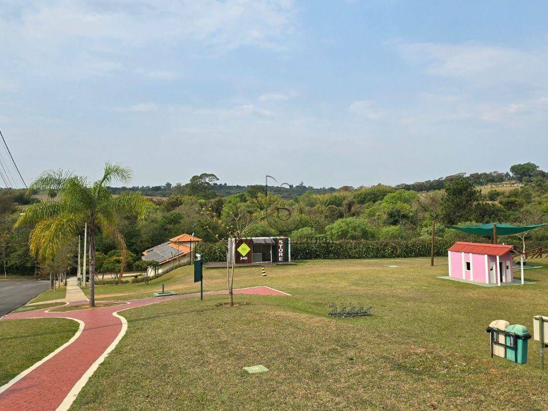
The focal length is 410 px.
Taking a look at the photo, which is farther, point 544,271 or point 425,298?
point 544,271

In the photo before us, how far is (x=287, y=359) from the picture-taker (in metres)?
8.17

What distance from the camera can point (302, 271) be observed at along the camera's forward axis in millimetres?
29539

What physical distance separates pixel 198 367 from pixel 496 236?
2080 centimetres

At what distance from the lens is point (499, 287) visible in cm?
1975

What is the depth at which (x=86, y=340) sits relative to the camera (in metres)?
10.8

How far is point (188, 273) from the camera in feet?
109

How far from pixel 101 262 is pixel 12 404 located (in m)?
39.7

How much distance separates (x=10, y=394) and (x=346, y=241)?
37.5 metres

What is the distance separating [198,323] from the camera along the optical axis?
11.7m

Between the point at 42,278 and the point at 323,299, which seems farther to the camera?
the point at 42,278

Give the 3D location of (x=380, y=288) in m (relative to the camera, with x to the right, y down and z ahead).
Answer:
(5.04, 3.90, 19.75)

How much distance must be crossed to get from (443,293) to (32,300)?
22734mm

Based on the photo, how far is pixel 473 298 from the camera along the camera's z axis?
16.9 m

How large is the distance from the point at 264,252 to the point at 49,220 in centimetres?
2334

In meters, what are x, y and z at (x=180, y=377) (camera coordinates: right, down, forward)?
(-1.66, 3.03, 7.34)

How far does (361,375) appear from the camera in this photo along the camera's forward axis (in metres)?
7.31

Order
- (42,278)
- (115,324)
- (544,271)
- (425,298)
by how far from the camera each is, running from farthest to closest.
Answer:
(42,278), (544,271), (425,298), (115,324)

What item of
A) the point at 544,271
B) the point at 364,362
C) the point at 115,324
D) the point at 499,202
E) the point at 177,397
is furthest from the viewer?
the point at 499,202

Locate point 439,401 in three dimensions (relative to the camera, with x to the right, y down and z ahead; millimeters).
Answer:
(2435, 2880, 6244)

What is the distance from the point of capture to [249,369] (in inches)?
301

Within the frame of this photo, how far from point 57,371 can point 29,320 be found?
7.63 meters

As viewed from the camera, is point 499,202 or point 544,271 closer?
point 544,271
